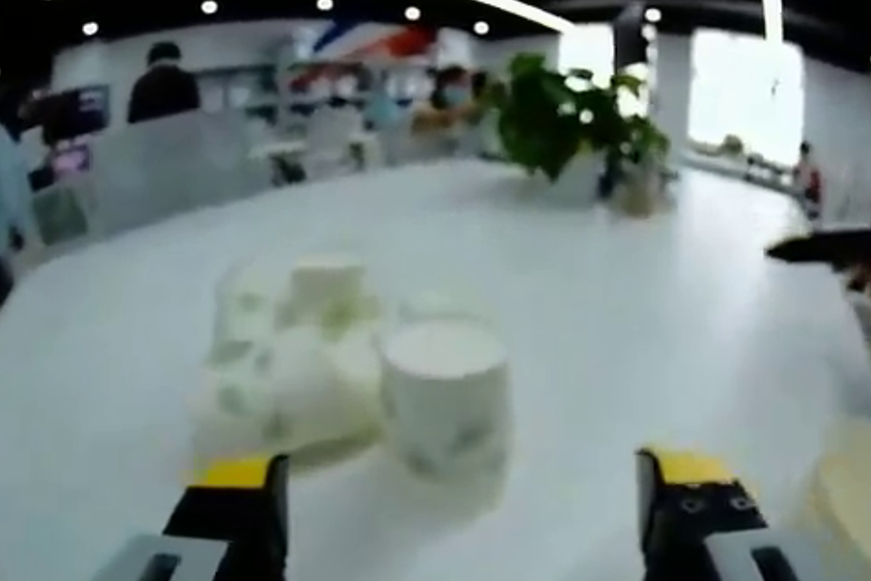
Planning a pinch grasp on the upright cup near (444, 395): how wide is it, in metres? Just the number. 0.051
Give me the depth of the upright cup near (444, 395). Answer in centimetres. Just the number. 13.6
